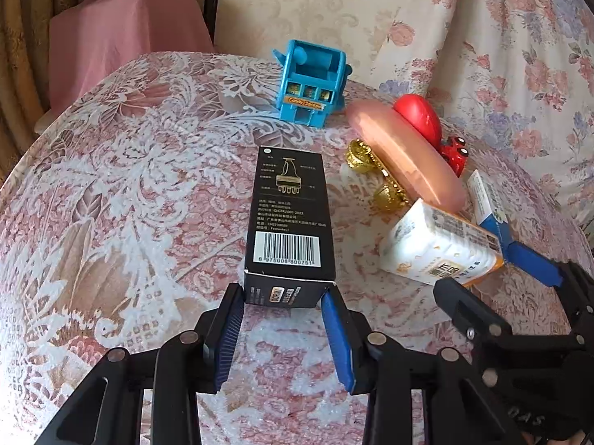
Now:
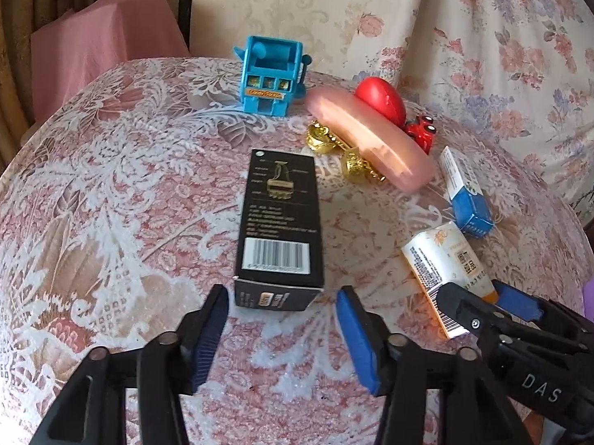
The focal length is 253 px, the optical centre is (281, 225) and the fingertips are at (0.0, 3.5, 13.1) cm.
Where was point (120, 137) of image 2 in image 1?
[147, 137]
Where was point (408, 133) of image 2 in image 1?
[441, 154]
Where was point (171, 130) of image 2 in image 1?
[203, 134]
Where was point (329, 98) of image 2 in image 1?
[369, 112]
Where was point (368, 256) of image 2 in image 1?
[404, 284]
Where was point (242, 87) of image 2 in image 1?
[281, 94]
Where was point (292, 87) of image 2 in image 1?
[333, 99]
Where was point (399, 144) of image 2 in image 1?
[432, 165]
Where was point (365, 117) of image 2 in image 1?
[402, 135]
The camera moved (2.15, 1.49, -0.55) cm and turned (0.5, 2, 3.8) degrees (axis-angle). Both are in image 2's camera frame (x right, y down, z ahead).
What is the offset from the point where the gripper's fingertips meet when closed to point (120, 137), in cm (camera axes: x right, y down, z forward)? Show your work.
In image 1: (147, 137)
Lens distortion: too large to triangulate
Depth by eye ≈ 19.0 cm
Right of the camera ≈ -14.9 cm
Down from the camera ≈ -8.2 cm
Offset = (right, down, depth) − fingertips = (-14.9, -8.2, 19.0) − (0.0, 3.5, 13.1) = (-14.9, -11.7, 5.9) cm
If I closed now, would that point be between the fingertips? no
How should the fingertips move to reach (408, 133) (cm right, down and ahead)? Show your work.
In image 1: (441, 154)
Lens distortion: too large to triangulate
Depth by eye ≈ 23.5 cm
Right of the camera ≈ 13.7 cm
Down from the camera ≈ -10.0 cm
Offset = (right, down, depth) − fingertips = (13.7, -10.0, 23.5) − (0.0, 3.5, 13.1) = (13.7, -13.5, 10.4) cm
If I closed now, would that point be between the fingertips? no
